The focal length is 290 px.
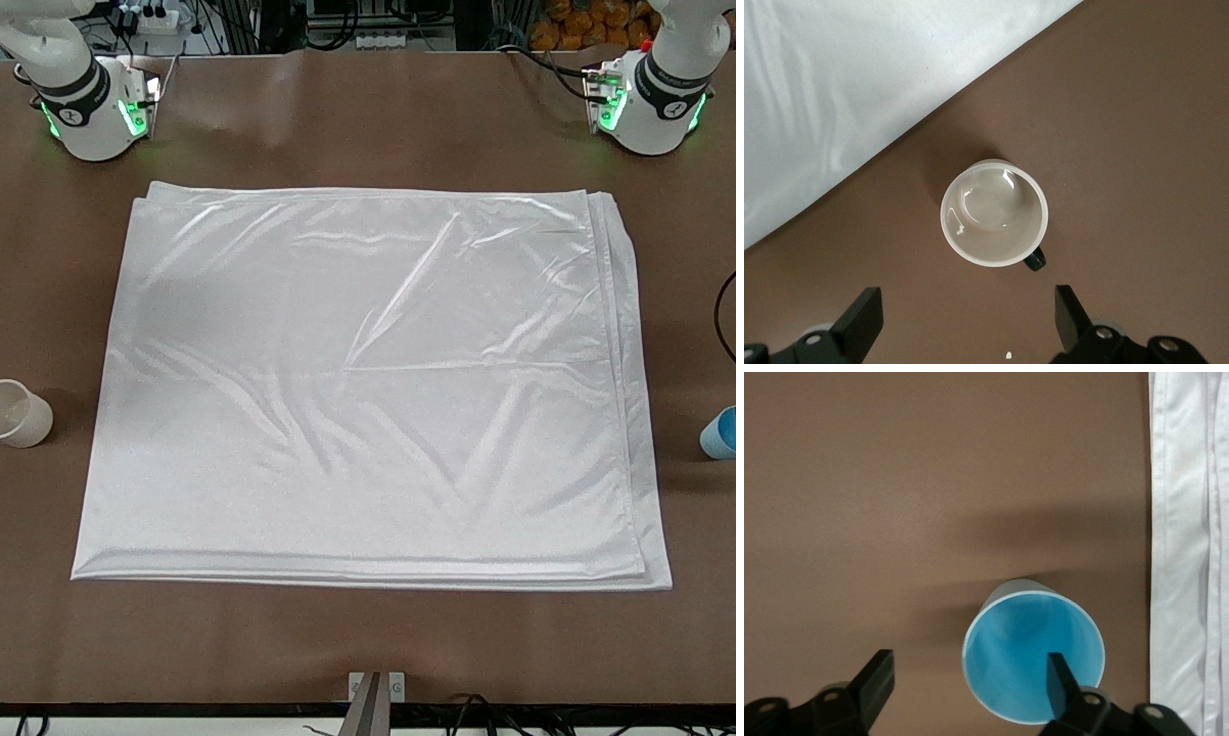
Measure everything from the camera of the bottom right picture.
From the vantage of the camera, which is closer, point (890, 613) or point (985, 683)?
point (985, 683)

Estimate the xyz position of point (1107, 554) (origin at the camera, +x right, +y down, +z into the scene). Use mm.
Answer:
(94, -3, 231)

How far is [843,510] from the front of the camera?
232mm

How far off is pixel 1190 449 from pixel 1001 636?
204 millimetres

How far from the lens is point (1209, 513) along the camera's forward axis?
0.22 meters

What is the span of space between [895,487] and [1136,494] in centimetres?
18.6

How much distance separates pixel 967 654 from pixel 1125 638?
0.14 m

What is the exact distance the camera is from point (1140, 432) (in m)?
0.22

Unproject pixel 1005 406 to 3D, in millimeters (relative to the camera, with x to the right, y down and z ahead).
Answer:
(12, -113, 220)

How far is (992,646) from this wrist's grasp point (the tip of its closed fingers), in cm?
6.0

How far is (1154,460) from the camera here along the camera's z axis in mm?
221

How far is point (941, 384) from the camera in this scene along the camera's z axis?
21.9 centimetres

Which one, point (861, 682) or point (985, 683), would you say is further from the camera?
point (985, 683)

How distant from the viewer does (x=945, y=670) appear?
0.25 metres

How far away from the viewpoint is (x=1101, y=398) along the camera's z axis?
21.7 centimetres

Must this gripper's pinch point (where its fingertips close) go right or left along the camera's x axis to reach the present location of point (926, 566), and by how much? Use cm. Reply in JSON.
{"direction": "left", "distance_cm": 4.0}

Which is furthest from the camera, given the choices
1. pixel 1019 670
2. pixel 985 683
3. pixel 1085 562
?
pixel 1085 562

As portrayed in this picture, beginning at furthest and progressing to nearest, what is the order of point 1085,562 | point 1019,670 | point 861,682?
point 1085,562
point 1019,670
point 861,682

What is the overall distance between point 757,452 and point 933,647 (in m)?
0.21

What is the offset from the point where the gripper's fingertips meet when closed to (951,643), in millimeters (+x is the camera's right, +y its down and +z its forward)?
(-21, 9, 79)

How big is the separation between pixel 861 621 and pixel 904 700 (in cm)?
7.7

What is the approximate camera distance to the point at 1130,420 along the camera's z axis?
0.22 metres

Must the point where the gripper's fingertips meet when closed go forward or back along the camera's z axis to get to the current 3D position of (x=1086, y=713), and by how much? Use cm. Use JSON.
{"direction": "back", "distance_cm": 6.5}

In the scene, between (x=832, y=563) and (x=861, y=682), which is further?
(x=832, y=563)

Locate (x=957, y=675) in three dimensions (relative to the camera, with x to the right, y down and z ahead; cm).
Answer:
(-2.7, 10.0, 24.6)

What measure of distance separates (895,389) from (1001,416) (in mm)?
82

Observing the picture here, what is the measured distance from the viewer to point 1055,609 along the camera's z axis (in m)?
0.23
